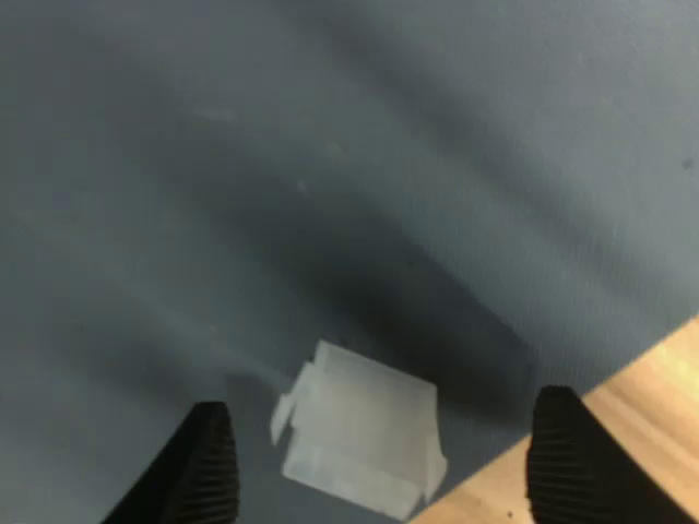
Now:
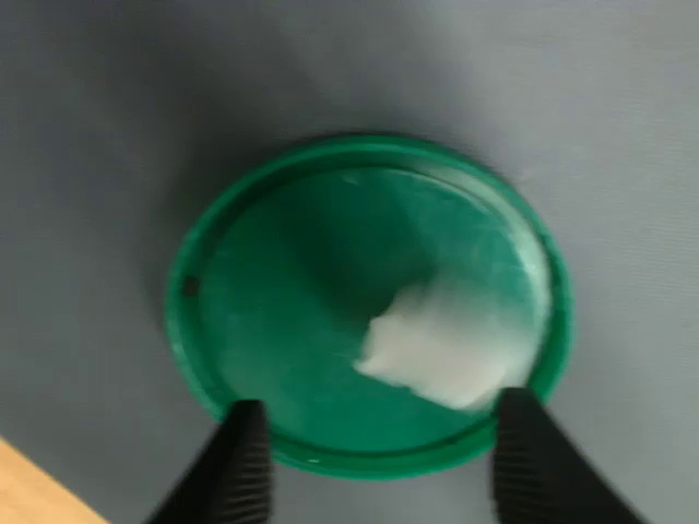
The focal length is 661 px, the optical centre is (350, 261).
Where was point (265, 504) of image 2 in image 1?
on the gripper
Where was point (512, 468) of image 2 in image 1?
on the gripper
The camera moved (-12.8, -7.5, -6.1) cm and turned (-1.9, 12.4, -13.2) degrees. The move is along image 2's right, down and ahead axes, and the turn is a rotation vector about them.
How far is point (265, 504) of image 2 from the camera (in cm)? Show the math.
Same point in image 1: it moves with the camera, so can't triangulate
Depth by eye ≈ 11.7 cm
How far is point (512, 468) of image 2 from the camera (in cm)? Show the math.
Same point in image 1: it moves with the camera, so can't triangulate
Depth by eye ≈ 10.6 cm
